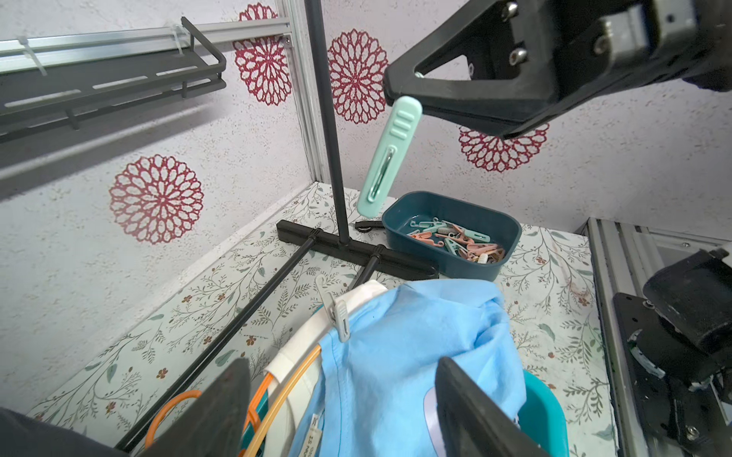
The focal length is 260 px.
**Question:** Which of the wall located at x=245, y=166 and the shelf located at x=110, y=79 is the camera farther from?
**Answer:** wall

**Question:** Is point x=555, y=291 nearer the camera than point x=393, y=395, or is it the reverse?
**Answer:** point x=393, y=395

**Question:** Depth estimate for point x=637, y=312, please. Measure in cm.
**Answer:** 38.8

**Question:** I'd like to know the distance between the wall located at x=245, y=166 and point x=637, y=312. Measure in cm.
**Answer:** 78.9

**Question:** Distance of the shelf located at x=110, y=79 relative to point x=454, y=320 (cm)?
**Answer:** 53.3

**Question:** closer one? point x=433, y=47 / point x=434, y=145
**Answer:** point x=433, y=47

**Question:** Give me the depth of point x=633, y=59. Measure in cm.
**Answer:** 9.0

**Question:** Please report the distance between the lens and point x=454, y=320. Measure in cm.
**Answer:** 25.3

